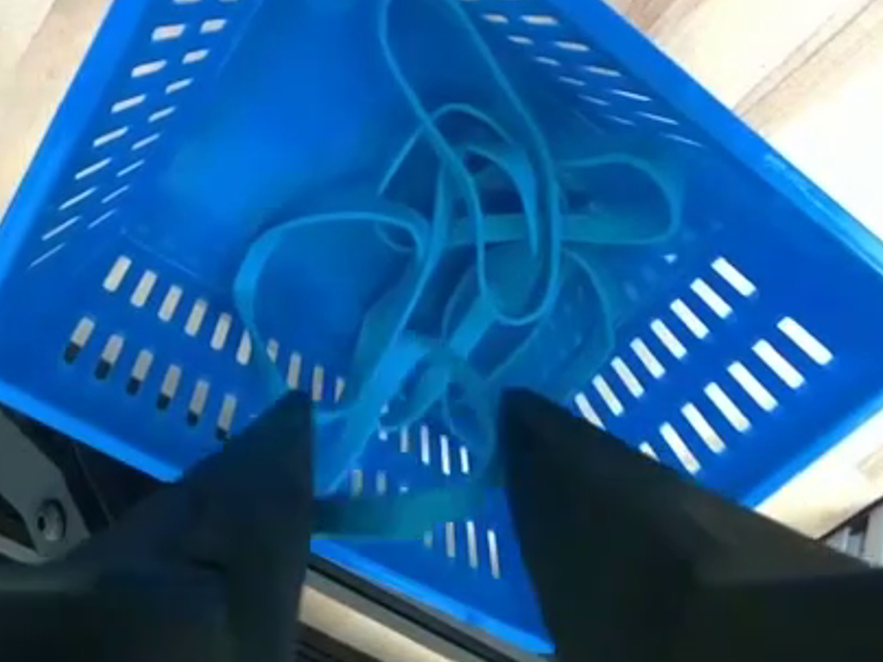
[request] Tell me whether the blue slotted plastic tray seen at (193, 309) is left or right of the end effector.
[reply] Left.
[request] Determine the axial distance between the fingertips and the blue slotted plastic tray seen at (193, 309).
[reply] 6.5 cm.
